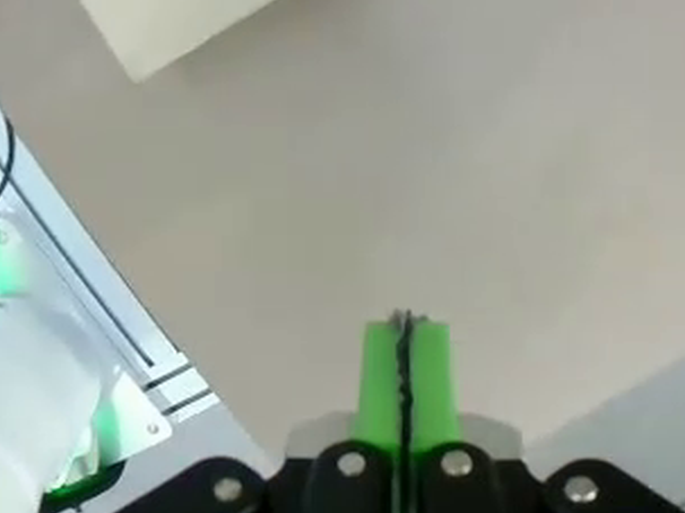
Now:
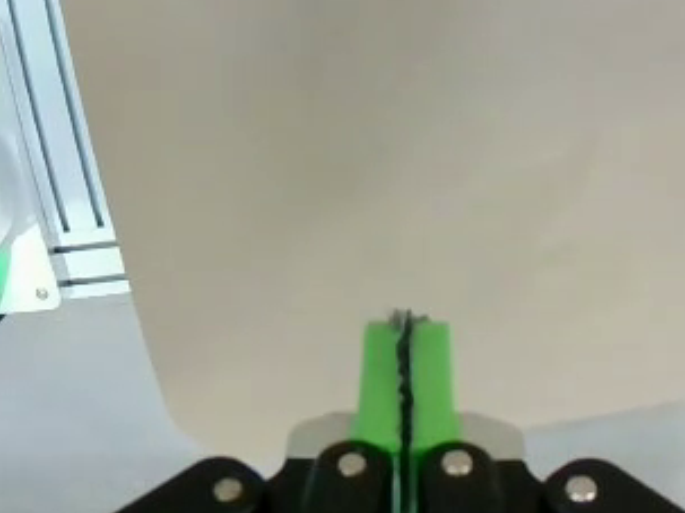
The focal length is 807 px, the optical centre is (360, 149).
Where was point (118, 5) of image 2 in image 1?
[112, 176]
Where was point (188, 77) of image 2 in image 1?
[200, 213]
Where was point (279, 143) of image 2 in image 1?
[303, 237]
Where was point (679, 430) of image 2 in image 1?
out of view
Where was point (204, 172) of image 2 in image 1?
[249, 287]
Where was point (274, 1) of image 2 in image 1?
[246, 117]
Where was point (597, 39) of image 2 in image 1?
[549, 30]
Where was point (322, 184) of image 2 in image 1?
[356, 256]
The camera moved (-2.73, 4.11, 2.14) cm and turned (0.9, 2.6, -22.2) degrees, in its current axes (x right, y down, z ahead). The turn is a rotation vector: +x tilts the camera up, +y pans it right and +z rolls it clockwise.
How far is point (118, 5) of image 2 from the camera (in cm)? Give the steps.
Same point in image 1: (112, 176)
Lens distortion: too large to triangulate
Depth by eye ≈ 41.8 cm
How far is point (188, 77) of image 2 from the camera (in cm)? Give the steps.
Same point in image 1: (200, 213)
Lens distortion: small
Corrected for the turn = (200, 213) rotated by (-0.9, -2.6, 22.2) degrees = (147, 153)
Disparity in y = 153 - 77 = 76 px
Pixels from centre = 153 - 149 = 4 px
Depth = (focal length × move down - pixels from centre × move ahead) / disparity = (807 × 4.11 - 4 × 2.14) / 76 = (3316.77 - 8.56) / 76 = 3308.21 / 76 = 43.5 cm
